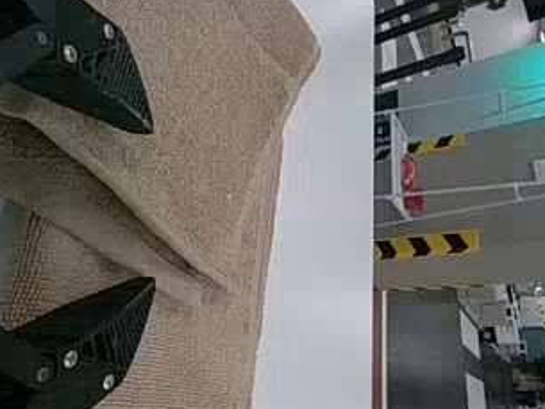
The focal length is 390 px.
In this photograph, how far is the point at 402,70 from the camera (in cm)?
204.3

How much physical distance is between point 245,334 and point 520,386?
1412.2 centimetres

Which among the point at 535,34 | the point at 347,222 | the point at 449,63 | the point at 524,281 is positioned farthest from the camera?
the point at 535,34

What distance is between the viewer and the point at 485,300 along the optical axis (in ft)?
21.598

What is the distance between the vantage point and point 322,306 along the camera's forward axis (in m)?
0.382

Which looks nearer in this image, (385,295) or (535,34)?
(385,295)

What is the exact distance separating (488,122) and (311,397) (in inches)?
89.82

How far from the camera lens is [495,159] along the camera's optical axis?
6.730ft

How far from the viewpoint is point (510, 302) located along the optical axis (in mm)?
7743

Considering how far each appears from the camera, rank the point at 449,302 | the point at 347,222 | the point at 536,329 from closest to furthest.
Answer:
the point at 347,222, the point at 449,302, the point at 536,329

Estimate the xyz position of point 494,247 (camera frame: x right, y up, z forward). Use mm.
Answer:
(1139, -220, 1915)

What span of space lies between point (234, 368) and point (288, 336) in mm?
78

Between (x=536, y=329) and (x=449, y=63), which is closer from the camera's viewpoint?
(x=449, y=63)

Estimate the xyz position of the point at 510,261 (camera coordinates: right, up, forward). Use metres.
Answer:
(1.328, -0.320, 2.075)

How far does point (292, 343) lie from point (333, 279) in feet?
0.334

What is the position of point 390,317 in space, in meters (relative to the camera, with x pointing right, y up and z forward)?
(0.989, -0.942, 3.186)

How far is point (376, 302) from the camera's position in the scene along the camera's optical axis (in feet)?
9.409

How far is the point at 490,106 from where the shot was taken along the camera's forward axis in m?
2.156

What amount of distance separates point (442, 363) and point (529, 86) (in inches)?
139.16

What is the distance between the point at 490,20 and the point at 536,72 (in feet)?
27.922

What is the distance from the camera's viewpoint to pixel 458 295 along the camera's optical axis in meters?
6.073

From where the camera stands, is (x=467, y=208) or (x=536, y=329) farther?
(x=536, y=329)

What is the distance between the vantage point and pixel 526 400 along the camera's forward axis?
35.617 feet
